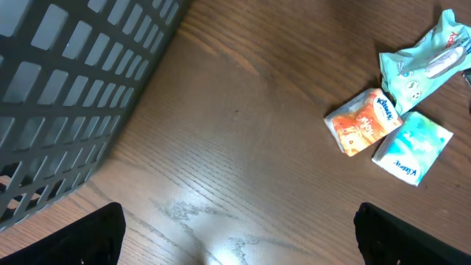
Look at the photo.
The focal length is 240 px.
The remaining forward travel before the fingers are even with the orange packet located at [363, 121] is 180 mm.
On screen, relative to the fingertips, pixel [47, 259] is lower.
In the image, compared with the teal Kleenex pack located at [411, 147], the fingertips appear lower.
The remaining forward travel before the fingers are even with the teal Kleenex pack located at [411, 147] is 167 mm.
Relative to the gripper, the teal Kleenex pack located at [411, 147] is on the right.
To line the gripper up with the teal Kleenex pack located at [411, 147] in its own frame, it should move 200 mm to the right and 62 mm down.
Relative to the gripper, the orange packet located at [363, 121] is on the right.
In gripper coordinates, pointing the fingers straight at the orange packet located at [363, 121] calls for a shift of 145 mm to the right and 35 mm down.
